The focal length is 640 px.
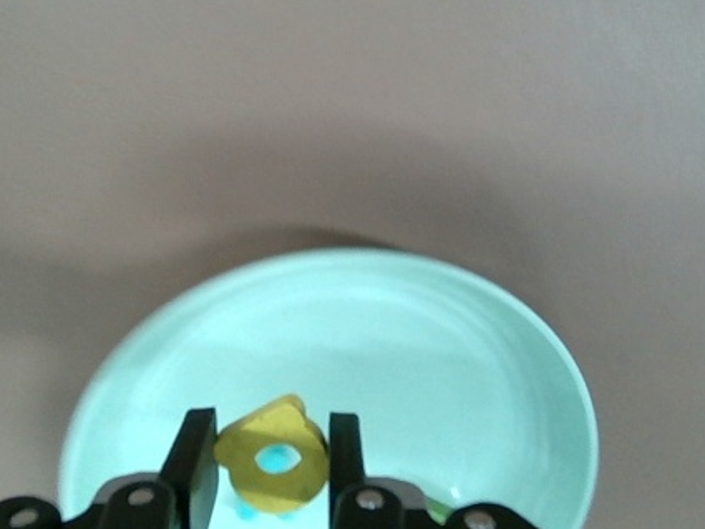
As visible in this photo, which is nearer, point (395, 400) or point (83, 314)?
point (83, 314)

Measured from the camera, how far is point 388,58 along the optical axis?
211 millimetres

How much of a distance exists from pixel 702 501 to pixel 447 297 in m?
0.172

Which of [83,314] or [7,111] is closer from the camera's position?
[7,111]

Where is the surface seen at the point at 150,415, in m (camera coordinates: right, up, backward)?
(-0.075, -0.055, -0.237)

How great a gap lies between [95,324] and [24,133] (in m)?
0.072

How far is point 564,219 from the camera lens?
0.243 meters

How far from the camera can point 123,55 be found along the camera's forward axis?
0.647ft

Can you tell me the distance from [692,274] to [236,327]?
0.180m

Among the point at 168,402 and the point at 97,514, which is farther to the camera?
the point at 168,402

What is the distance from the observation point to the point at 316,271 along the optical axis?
221 mm

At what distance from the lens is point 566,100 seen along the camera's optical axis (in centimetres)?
22.6

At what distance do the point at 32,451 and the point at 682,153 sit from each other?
271mm

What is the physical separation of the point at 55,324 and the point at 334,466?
140 millimetres

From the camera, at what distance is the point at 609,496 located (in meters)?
0.297

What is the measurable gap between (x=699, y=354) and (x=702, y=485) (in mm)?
69

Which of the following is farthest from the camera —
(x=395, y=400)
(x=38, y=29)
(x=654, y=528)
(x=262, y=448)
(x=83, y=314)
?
(x=654, y=528)

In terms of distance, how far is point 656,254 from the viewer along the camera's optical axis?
10.03 inches

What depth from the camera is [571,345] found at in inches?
10.42

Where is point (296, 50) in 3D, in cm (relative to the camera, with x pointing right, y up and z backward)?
(-1.9, 7.0, -20.5)

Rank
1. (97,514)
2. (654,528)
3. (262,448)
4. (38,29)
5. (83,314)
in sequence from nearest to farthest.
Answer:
(97,514) < (262,448) < (38,29) < (83,314) < (654,528)

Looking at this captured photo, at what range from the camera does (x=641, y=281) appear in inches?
10.17

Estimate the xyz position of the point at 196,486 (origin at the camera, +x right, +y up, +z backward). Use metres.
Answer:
(-0.033, -0.046, -0.135)
